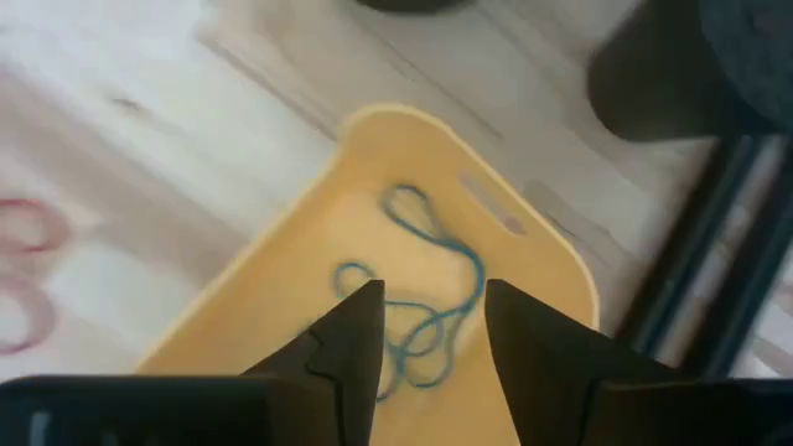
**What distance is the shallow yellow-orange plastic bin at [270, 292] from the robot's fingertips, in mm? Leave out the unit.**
145

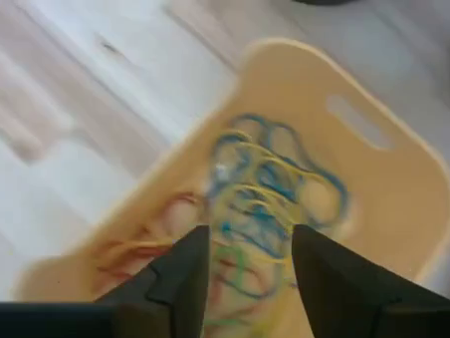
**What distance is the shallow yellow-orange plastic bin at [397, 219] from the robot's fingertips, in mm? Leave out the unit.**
142

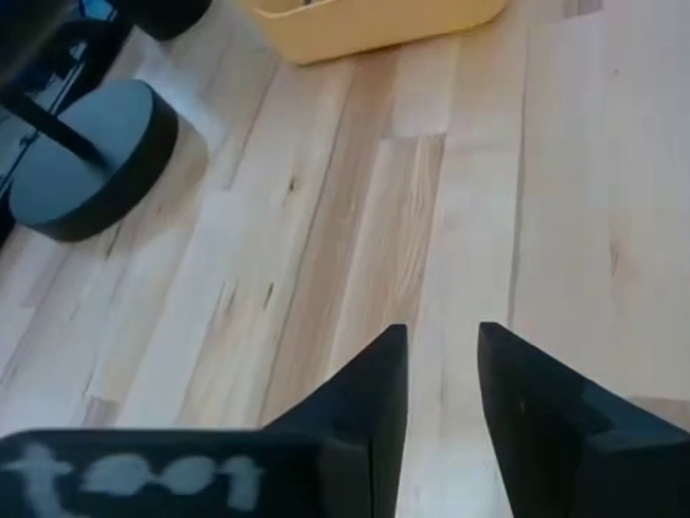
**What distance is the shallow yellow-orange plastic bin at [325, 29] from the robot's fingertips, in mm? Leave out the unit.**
289

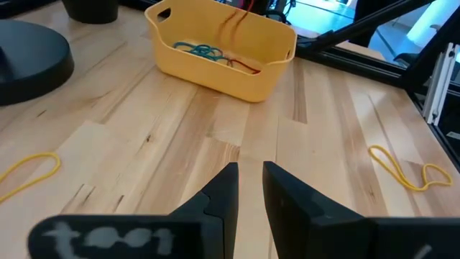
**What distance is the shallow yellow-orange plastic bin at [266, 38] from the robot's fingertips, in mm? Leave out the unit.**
335

